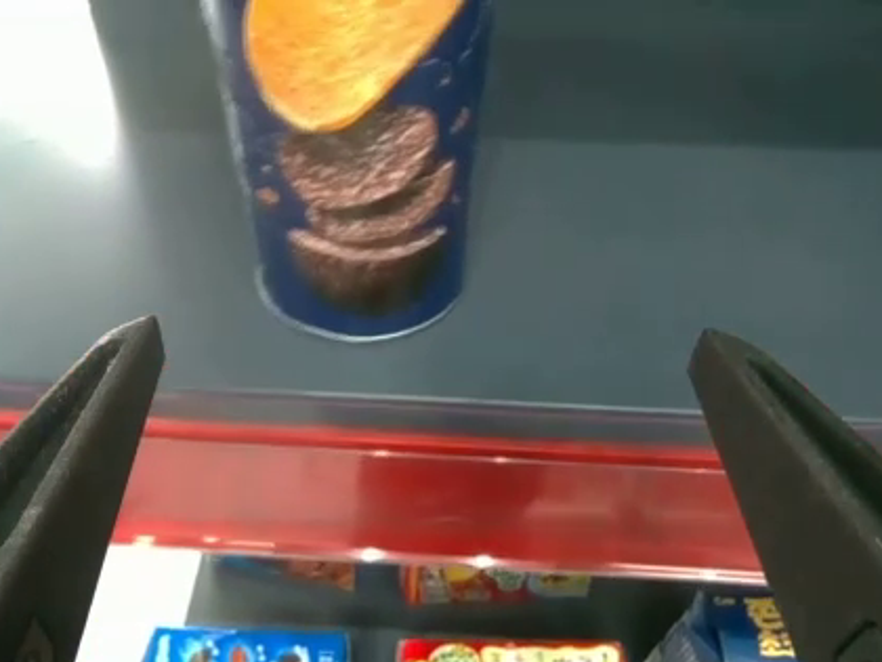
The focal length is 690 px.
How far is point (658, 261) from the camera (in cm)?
22.4
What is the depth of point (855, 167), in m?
0.26
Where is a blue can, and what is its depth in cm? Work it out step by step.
Pixel: (355, 185)
Opposite edges: (240, 170), (471, 170)
Size in pixels = 471 − 240 = 231 px
Actual size ≈ 6.1 cm
Depth = focal length × actual size / size in pixels = 690 × 6.1 / 231 = 18.2 cm
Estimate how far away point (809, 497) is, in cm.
9.1
